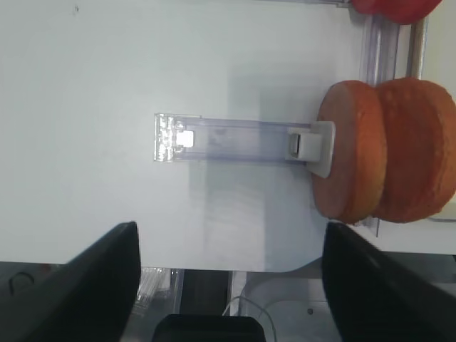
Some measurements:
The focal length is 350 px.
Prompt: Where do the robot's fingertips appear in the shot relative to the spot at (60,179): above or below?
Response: Below

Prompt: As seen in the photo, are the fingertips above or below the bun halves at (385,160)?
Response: Below

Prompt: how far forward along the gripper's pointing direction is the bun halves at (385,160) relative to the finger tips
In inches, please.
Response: 2.9 inches

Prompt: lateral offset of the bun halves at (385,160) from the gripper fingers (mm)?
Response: Right 85 millimetres

